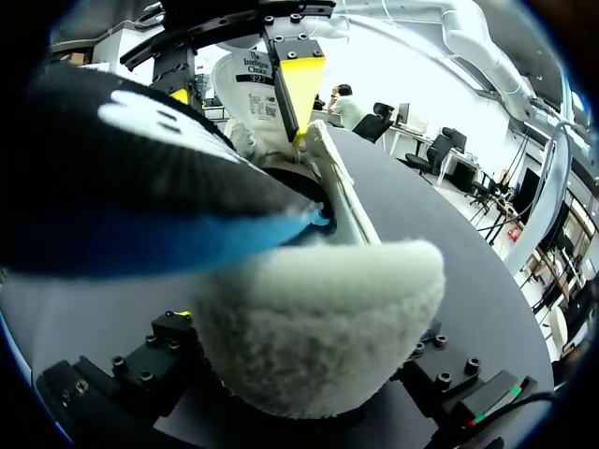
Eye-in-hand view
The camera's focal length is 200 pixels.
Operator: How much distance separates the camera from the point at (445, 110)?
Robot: Close to 2.59 meters.
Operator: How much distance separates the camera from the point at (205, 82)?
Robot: Somewhere near 1.93 meters.
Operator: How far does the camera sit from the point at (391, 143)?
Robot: 2.75 meters.
